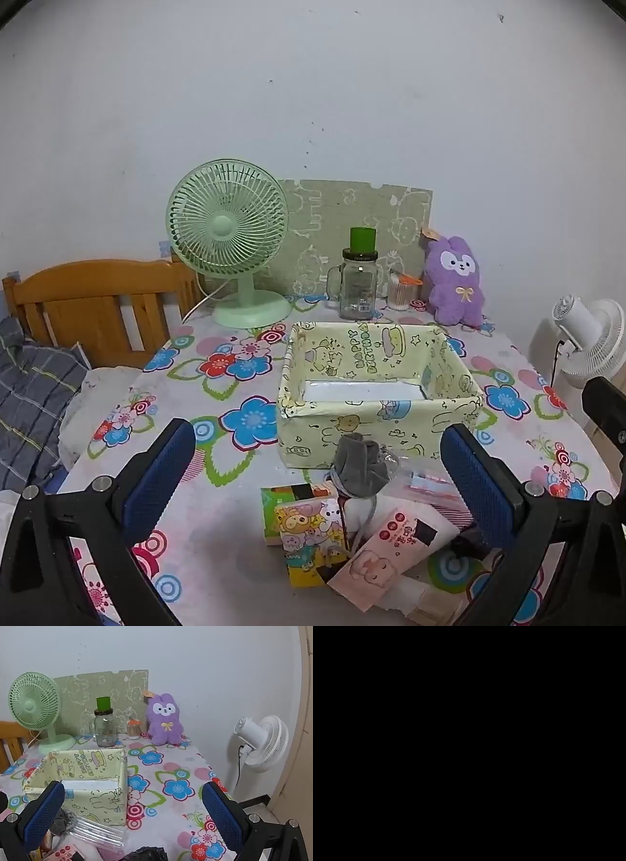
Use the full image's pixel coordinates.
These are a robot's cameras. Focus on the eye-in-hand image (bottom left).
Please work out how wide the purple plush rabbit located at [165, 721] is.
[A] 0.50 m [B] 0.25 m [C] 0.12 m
C

